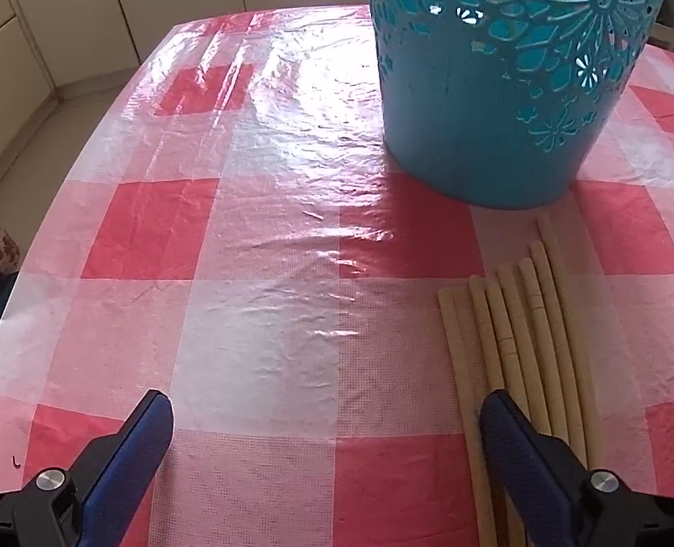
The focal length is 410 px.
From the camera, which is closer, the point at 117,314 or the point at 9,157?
the point at 117,314

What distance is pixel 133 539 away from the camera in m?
0.09

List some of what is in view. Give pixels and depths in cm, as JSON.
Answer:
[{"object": "blue basket", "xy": [501, 49], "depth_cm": 10.2}, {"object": "bench", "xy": [261, 263], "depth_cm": 14.9}]

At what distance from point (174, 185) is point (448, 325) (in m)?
0.13

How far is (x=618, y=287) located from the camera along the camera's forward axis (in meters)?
0.14

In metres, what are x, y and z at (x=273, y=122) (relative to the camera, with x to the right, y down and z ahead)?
(-0.032, -0.078, 0.199)

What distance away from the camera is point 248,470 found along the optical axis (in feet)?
0.35

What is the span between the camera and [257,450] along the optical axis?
11.0 centimetres

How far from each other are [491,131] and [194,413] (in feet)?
0.45

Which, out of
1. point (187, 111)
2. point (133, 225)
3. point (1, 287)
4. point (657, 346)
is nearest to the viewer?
point (657, 346)

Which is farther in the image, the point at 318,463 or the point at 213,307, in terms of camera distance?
the point at 213,307

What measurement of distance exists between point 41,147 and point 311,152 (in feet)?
4.03

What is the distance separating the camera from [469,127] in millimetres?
133

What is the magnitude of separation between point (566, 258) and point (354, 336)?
0.09m

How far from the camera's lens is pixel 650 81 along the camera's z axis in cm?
23.3

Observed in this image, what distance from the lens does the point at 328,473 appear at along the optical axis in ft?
0.35

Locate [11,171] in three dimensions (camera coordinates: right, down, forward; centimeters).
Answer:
(-98.5, -31.7, 92.8)

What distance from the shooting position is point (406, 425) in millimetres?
113
